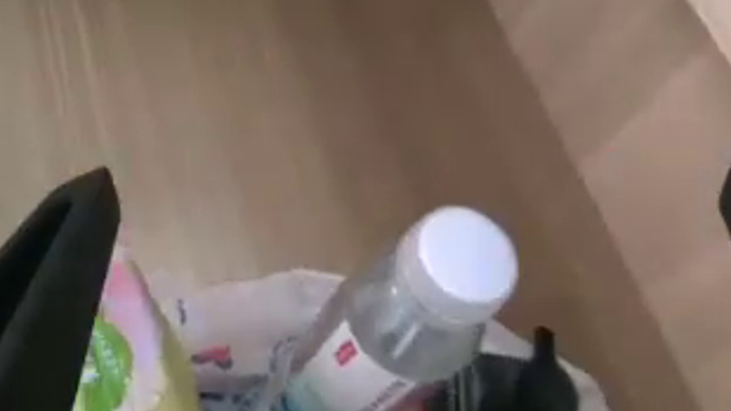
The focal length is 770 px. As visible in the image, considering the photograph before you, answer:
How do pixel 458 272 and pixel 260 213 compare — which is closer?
pixel 458 272

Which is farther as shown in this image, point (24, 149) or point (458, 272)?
point (24, 149)

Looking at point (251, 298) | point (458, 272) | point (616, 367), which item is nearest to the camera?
point (458, 272)

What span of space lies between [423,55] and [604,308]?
22.8cm

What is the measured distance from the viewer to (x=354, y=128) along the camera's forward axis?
52.5 centimetres

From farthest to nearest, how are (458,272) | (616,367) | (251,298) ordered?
1. (616,367)
2. (251,298)
3. (458,272)

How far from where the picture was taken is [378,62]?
22.24 inches

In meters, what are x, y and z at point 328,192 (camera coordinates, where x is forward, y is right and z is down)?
(0.492, -0.023, -0.008)

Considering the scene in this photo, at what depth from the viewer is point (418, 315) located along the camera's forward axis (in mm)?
307

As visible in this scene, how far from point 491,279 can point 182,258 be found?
0.199 m

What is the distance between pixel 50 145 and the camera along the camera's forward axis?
438 mm

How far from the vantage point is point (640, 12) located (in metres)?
0.479

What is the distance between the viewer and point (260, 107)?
0.505 metres

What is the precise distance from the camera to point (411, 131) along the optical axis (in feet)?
1.780

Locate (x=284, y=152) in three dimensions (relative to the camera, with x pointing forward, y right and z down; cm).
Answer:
(49.5, -5.2, -3.4)

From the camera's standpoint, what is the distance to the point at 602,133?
50.9cm

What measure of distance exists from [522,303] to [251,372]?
199 mm

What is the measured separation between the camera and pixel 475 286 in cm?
30.2

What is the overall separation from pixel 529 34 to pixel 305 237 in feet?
0.750

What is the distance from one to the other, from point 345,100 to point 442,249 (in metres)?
0.257

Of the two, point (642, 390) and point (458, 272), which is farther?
point (642, 390)

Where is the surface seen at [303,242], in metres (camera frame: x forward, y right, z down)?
(0.467, -0.038, 0.022)

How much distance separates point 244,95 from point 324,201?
0.296 feet
